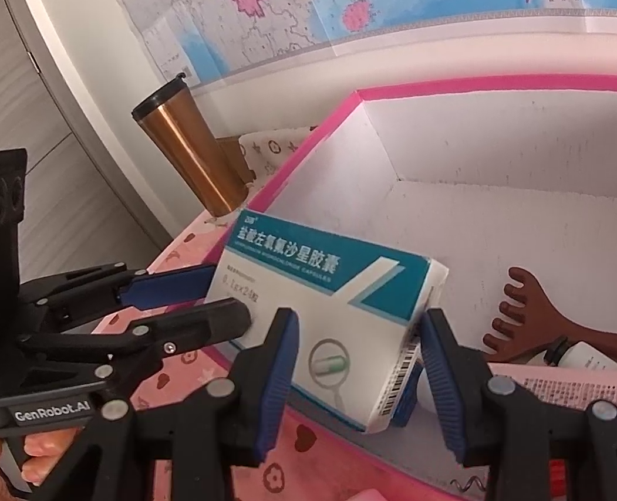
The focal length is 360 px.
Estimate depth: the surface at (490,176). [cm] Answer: 27.7 cm, roughly.
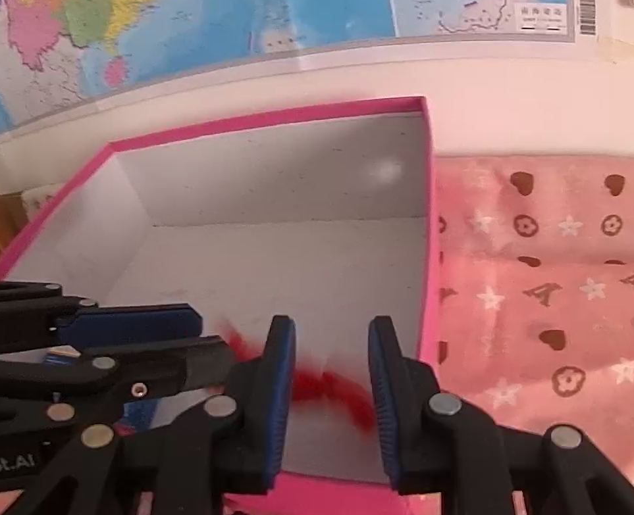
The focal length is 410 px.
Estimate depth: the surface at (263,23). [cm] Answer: 27.3 cm, roughly.
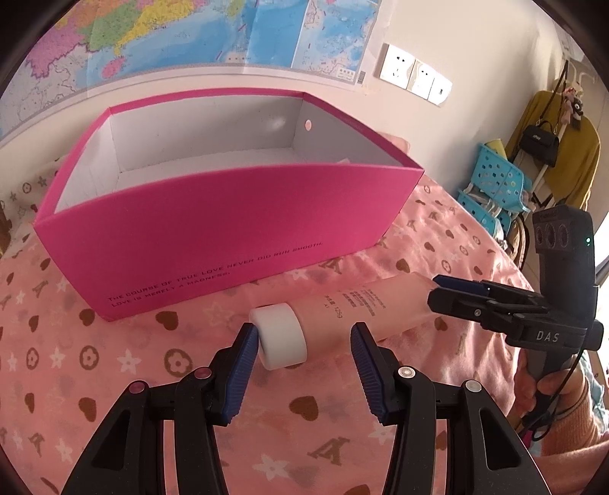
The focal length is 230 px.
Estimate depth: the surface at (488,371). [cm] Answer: 17.4 cm, roughly.
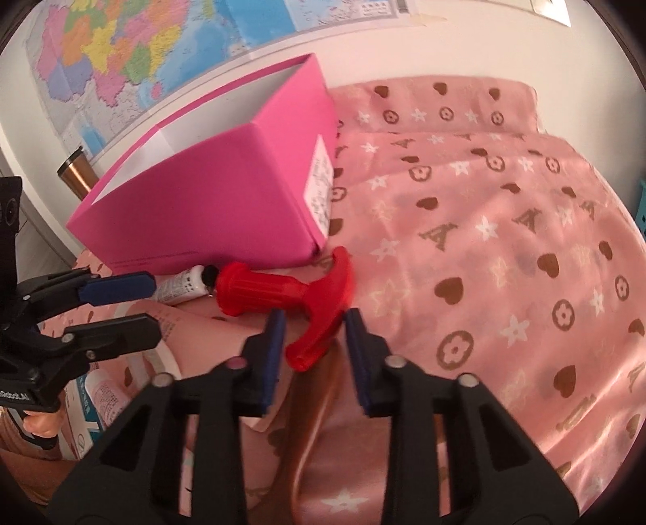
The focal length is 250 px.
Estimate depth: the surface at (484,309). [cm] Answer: 11.1 cm, roughly.
